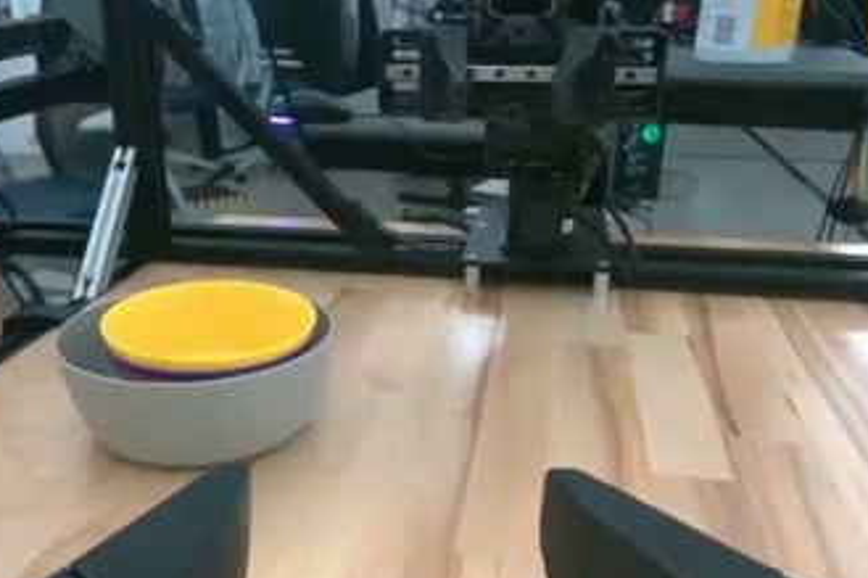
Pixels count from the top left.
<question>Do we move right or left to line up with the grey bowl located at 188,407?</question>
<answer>left</answer>
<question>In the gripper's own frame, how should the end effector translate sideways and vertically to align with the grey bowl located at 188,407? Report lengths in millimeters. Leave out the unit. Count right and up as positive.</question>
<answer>[-85, -126]</answer>
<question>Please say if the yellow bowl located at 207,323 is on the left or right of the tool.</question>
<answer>left</answer>
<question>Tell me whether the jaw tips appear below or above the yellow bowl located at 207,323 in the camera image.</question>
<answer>below</answer>
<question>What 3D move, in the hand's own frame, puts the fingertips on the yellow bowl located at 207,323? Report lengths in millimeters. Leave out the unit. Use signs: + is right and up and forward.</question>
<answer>[-85, -105, 376]</answer>
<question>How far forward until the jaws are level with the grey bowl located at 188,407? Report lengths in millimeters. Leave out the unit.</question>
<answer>305</answer>
